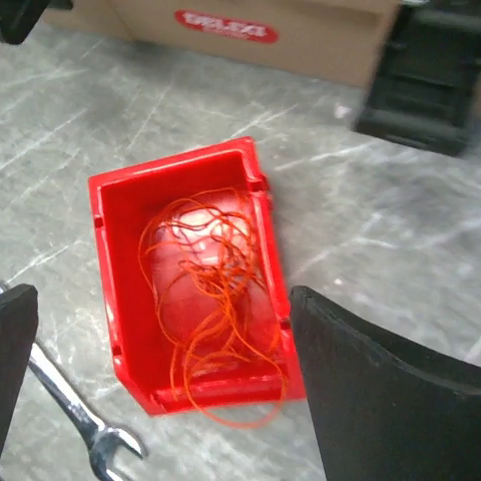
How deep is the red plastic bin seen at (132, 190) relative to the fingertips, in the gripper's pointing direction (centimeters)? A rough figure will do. 16 centimeters.
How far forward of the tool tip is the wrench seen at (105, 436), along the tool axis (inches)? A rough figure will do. 1 inch.
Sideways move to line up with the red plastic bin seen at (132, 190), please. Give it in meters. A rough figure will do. Left 0.03 meters.
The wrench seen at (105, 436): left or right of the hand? Left.
